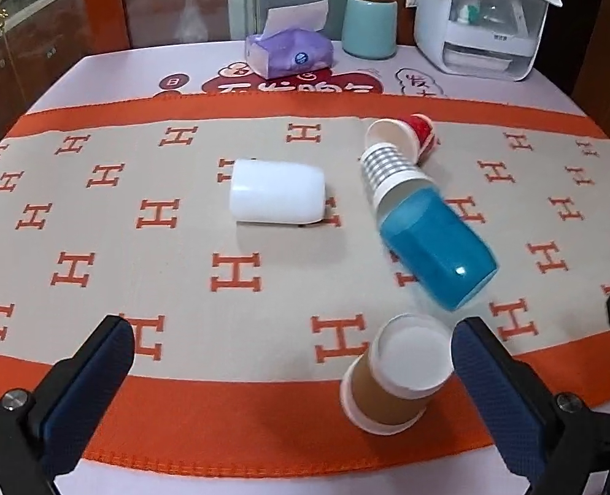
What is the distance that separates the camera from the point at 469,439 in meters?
0.255

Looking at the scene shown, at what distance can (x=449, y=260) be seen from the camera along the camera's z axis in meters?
0.311

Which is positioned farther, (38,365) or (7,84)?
(7,84)

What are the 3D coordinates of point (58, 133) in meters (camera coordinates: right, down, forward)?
(-0.396, -0.176, 0.492)

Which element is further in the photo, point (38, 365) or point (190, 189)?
point (190, 189)

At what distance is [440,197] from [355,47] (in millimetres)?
486

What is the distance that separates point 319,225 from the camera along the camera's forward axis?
1.291 ft

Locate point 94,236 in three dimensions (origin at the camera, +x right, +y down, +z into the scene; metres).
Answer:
(-0.229, -0.008, 0.368)

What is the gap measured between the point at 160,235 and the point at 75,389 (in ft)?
1.044

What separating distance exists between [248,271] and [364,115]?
0.321 meters

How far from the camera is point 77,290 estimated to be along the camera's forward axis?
32.4 cm

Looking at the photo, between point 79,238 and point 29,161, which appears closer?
point 79,238

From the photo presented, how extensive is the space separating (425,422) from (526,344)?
13.0 centimetres

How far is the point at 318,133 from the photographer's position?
1.641 feet

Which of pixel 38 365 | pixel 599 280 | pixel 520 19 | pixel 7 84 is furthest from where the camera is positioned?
pixel 7 84

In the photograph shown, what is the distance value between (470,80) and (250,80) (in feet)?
1.436

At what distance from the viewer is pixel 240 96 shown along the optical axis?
561mm

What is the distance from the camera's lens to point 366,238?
0.385 m

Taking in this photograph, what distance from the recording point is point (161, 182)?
427mm

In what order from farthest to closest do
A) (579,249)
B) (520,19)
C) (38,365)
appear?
(520,19) > (579,249) > (38,365)

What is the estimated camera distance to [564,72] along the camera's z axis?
211.1cm

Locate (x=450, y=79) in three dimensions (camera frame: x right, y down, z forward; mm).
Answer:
(289, -323, 650)

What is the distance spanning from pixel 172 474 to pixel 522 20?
88.4cm
